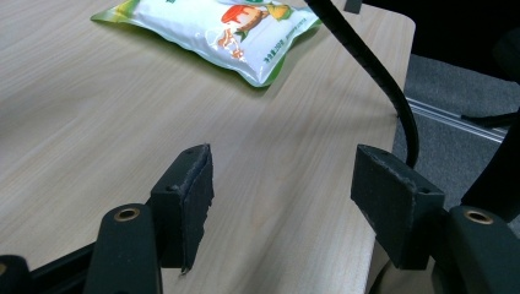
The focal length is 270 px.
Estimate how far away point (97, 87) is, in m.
0.225
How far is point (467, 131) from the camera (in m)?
1.112
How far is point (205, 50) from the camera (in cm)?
24.5
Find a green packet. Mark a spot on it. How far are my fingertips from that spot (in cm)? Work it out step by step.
Where the fingertips would meet: pixel (282, 164), depth ~ 11.4 cm
Green packet: pixel (240, 33), depth ~ 24.7 cm
Ahead = object depth - fingertip depth = 24.7 - 11.4 = 13.3 cm
Right of the fingertips ~ -2.7 cm
Down from the fingertips ~ -11.3 cm
Total distance = sqrt(ahead**2 + right**2 + down**2) = sqrt(13.3**2 + (-2.7)**2 + (-11.3)**2) = 17.7 cm
